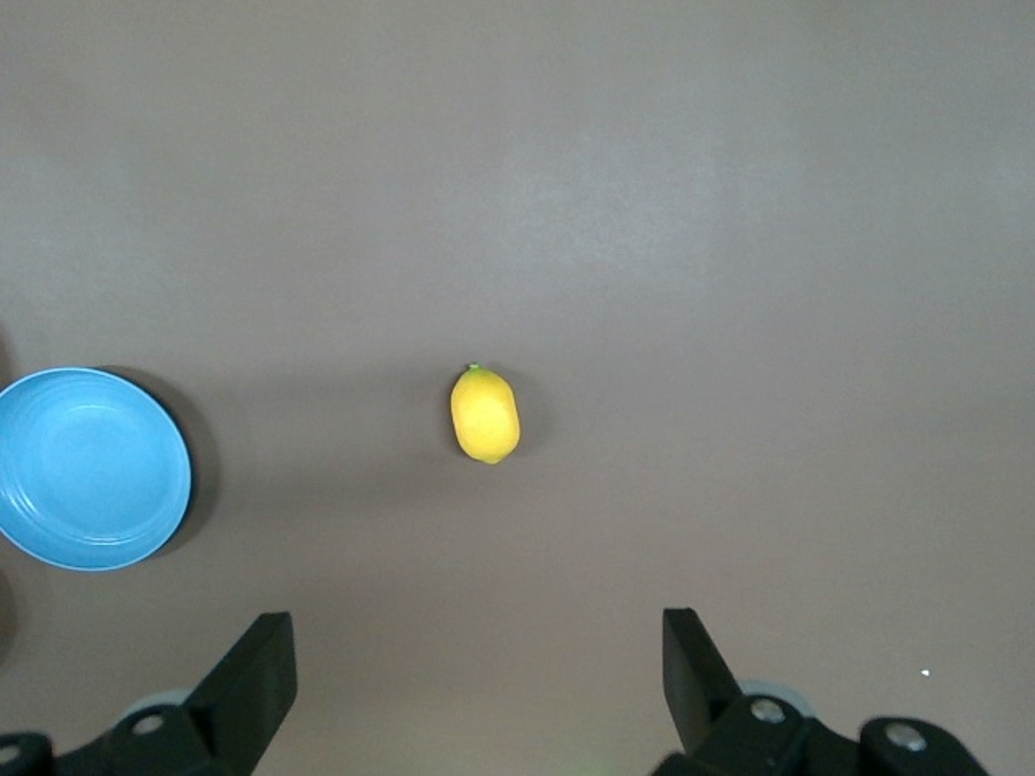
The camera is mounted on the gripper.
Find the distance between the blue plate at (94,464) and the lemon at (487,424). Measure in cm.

I'd say 39.4 centimeters.

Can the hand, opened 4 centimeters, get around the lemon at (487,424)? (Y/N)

N

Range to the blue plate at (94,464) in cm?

Around 60.7 centimeters.

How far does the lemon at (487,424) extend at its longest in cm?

I'd say 9.0 centimeters.

